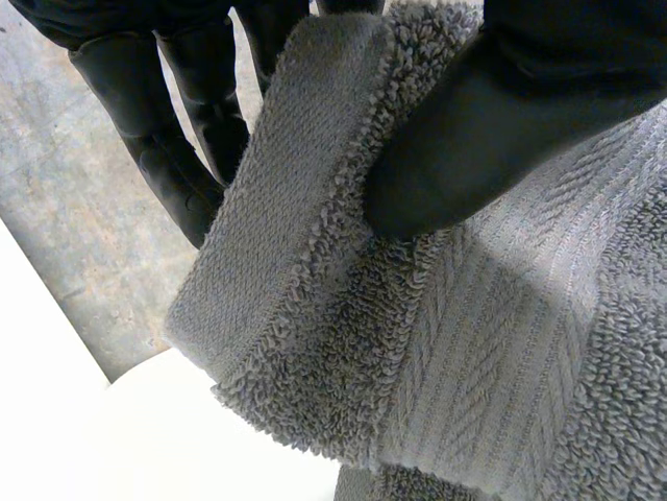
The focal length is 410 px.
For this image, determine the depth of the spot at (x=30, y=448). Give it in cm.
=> Looks like 41.4cm.
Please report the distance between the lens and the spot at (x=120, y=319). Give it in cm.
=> 60.1cm.
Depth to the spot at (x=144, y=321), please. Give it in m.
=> Depth: 0.607m.
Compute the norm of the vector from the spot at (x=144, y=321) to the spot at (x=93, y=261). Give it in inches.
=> roughly 4.4in
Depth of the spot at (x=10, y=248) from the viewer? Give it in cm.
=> Roughly 52.5cm.
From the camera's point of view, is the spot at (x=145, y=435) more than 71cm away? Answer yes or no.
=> No.
